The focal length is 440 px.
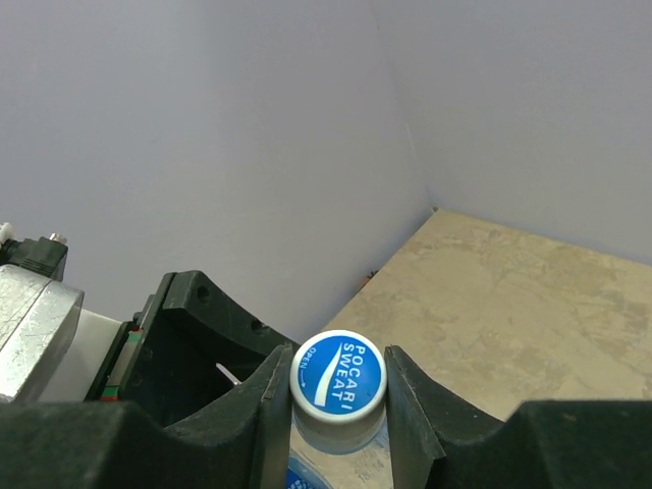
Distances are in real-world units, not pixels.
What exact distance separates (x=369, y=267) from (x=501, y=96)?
1.330 ft

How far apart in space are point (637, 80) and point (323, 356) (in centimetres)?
58.0

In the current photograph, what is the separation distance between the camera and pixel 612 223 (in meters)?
0.658

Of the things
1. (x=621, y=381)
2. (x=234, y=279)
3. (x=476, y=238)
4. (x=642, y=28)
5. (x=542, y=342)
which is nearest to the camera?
(x=642, y=28)

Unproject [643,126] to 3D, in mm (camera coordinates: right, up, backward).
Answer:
(401, 149, -536)

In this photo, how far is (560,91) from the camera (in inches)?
23.13

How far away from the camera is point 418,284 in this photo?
0.814 metres

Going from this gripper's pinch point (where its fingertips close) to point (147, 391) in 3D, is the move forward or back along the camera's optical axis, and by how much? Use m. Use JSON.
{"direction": "forward", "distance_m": 0.031}

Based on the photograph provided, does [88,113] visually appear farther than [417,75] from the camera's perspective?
No

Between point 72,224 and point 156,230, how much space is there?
10.2 centimetres

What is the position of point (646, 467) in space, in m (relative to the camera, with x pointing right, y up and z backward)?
(0.022, -0.016, -0.029)

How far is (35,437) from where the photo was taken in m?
0.033

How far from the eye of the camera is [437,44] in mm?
686

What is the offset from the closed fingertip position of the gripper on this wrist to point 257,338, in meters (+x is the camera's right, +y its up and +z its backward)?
(-0.037, -0.007, -0.065)

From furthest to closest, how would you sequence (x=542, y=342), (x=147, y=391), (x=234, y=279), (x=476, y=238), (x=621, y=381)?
(x=476, y=238), (x=234, y=279), (x=542, y=342), (x=621, y=381), (x=147, y=391)

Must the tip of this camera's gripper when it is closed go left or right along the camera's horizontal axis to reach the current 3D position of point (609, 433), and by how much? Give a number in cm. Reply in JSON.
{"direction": "right", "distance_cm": 1.6}

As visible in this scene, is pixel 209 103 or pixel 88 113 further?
pixel 209 103

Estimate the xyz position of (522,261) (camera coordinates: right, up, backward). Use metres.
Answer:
(0.343, -0.029, -0.756)

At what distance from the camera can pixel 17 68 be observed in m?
0.488

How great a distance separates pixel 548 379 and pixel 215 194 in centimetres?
54.2

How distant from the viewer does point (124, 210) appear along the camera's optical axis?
0.596 m

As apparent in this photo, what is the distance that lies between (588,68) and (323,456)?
0.637 metres

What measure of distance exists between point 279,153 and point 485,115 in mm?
338

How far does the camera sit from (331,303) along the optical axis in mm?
868

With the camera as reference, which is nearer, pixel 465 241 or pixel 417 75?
pixel 417 75

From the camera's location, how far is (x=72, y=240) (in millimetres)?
569

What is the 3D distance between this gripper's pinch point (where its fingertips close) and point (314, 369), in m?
0.023
